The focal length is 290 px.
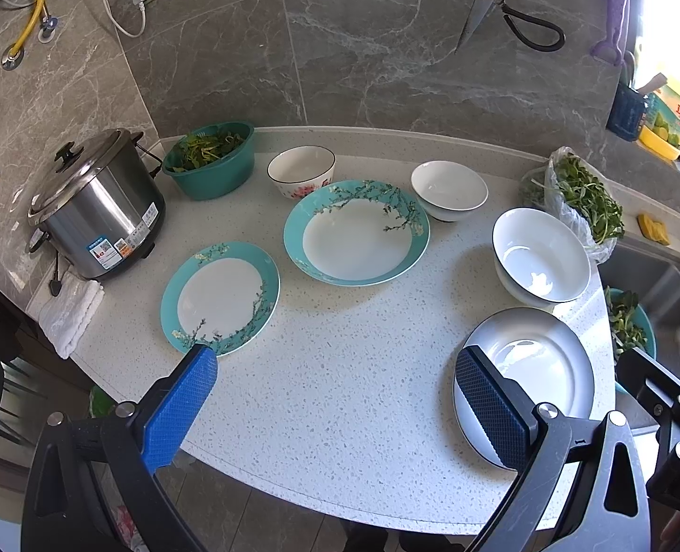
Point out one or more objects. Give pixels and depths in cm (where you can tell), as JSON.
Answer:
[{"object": "grey-rimmed plate", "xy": [533, 363], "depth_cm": 27.5}, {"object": "flowered bowl", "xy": [302, 170], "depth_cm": 47.8}, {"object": "white cloth", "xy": [71, 312]}, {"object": "speckled counter", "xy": [344, 363], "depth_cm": 30.8}, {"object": "small white bowl", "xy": [449, 190], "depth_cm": 41.9}, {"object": "small teal plate", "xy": [219, 297], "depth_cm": 36.9}]

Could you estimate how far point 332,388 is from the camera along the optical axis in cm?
29.3

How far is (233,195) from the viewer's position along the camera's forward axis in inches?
19.90

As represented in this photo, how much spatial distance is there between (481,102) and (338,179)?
288 millimetres

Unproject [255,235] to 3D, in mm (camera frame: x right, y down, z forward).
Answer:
(-131, -63, 436)

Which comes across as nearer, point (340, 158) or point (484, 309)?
point (484, 309)

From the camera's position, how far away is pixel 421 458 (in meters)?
0.24

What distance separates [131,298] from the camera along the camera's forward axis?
38.9 centimetres

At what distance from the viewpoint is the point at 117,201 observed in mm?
337

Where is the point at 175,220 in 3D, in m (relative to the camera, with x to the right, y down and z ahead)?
(-0.316, -0.106, 0.488)

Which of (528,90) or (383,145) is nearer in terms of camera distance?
(528,90)

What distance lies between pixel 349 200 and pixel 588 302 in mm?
402

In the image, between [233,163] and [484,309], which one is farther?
[233,163]

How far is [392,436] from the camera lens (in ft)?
0.84

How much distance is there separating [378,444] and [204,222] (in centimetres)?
44.0

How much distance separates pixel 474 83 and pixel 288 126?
0.36 metres

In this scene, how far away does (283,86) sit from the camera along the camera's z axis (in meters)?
0.45

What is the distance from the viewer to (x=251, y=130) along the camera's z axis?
0.48 metres
